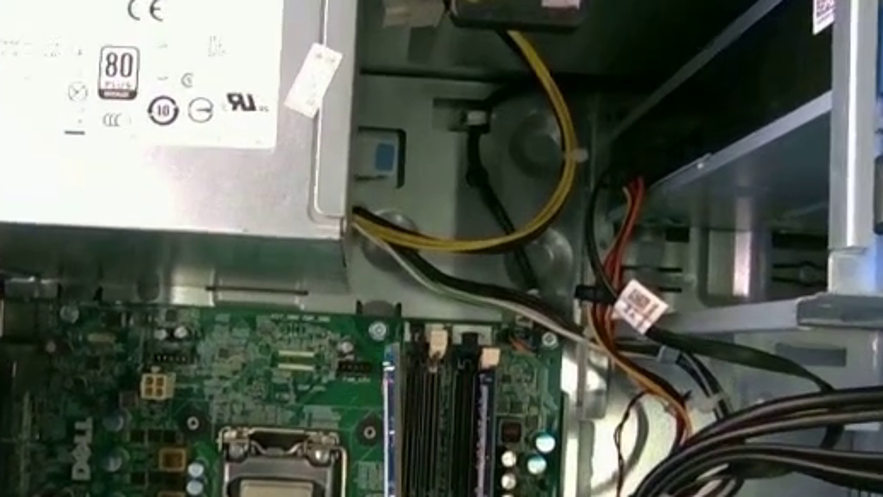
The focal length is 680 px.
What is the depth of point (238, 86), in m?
0.15
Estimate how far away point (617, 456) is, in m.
0.30
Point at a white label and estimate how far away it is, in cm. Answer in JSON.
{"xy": [637, 306], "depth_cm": 21.1}
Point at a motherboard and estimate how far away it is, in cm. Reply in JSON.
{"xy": [209, 489], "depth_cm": 28.3}
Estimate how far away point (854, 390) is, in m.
0.20
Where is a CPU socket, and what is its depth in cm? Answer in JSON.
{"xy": [277, 472], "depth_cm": 28.0}
